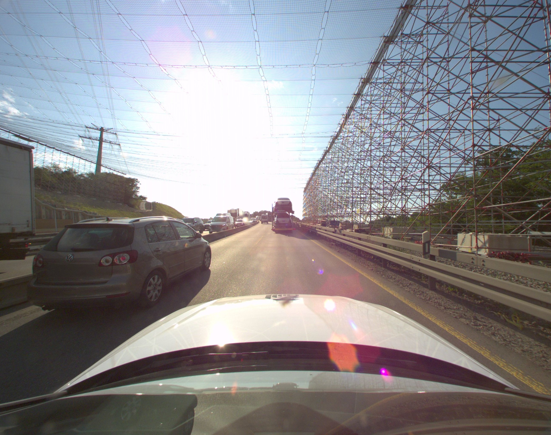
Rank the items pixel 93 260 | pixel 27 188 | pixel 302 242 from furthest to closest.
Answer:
pixel 302 242 > pixel 27 188 > pixel 93 260

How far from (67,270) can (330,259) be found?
6.75 m

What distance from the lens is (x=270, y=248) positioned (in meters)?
10.5

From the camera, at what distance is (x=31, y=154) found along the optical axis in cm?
707

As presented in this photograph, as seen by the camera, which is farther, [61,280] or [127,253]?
[127,253]

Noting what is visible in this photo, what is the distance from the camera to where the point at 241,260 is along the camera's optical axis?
24.5 ft

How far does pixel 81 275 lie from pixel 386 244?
22.6ft

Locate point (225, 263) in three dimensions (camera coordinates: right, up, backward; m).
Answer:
(-1.82, -1.58, -7.02)

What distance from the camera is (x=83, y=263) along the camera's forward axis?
255cm

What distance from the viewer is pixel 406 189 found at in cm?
1835

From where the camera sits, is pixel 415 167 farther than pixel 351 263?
Yes

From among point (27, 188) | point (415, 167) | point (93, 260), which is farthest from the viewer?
point (415, 167)

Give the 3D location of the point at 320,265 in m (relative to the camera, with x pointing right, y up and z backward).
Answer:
(1.34, -1.56, -6.67)

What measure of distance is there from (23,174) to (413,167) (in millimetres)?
23800

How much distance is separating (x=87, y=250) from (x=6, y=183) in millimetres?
7419

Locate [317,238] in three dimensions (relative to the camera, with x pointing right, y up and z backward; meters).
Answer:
(2.82, -1.63, -15.26)

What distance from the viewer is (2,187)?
6328 mm

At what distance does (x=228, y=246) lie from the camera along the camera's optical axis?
11.2 metres

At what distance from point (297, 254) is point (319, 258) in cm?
116

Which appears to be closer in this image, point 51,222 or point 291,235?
point 51,222

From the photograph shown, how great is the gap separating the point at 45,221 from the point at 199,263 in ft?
10.3

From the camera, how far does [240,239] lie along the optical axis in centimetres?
1522

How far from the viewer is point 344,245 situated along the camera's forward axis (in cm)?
1037
